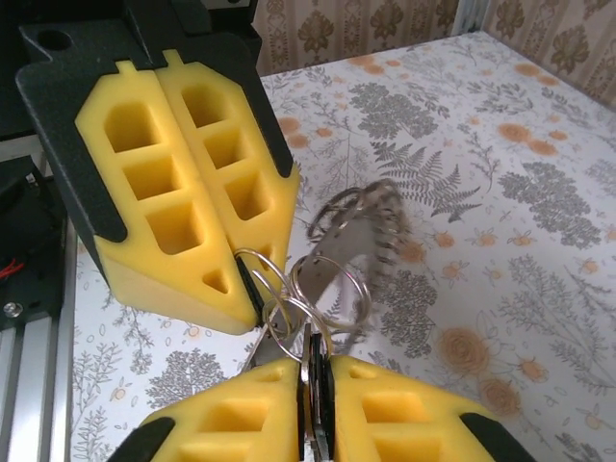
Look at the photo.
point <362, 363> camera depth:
84 millimeters
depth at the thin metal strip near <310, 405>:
80 millimeters
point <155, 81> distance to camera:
83 millimeters
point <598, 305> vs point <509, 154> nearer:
point <598, 305>
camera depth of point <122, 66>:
81 millimeters
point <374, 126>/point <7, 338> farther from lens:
point <374, 126>
